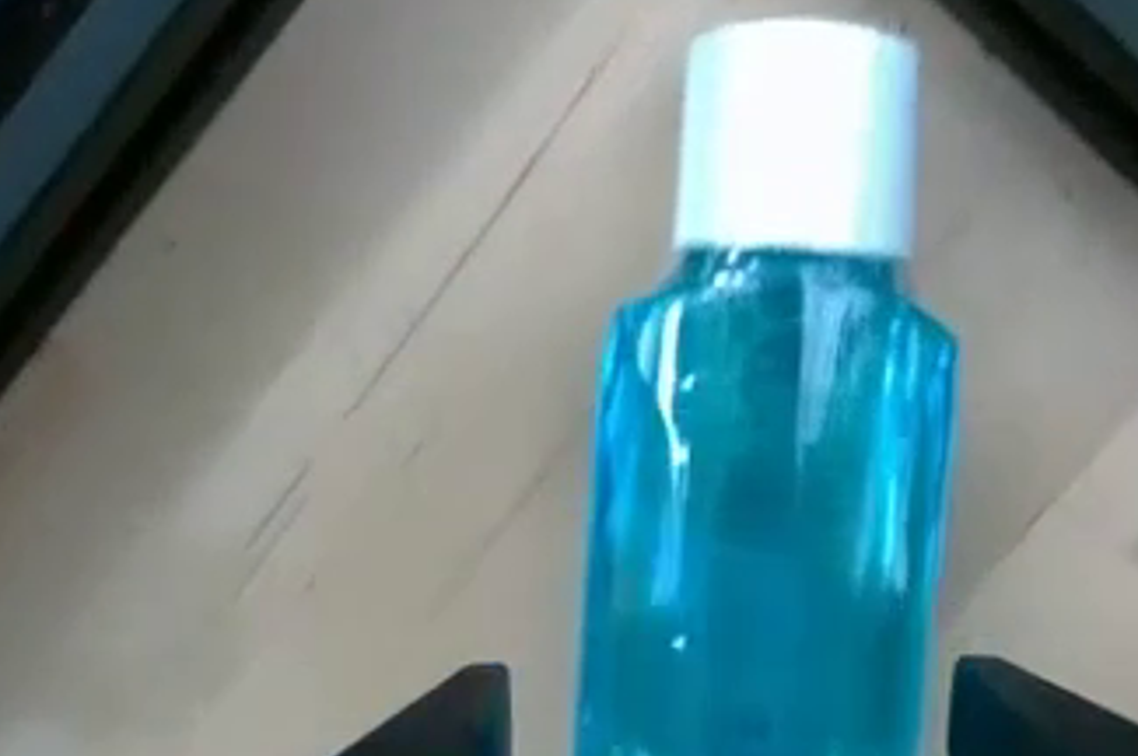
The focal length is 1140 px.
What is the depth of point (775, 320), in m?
0.105
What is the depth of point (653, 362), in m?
0.109
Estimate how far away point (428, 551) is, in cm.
12.6
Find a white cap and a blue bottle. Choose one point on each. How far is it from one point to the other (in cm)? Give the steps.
White cap: at (796, 183), depth ≈ 10.6 cm
Blue bottle: at (779, 362), depth ≈ 10.6 cm
Gap across the image ≈ 1.7 cm
Depth gap = 10.6 − 10.6 = 0.0 cm
Straight-line distance = √(gap across the image² + depth gap²) = √(1.7² + 0.0²) = 1.7 cm
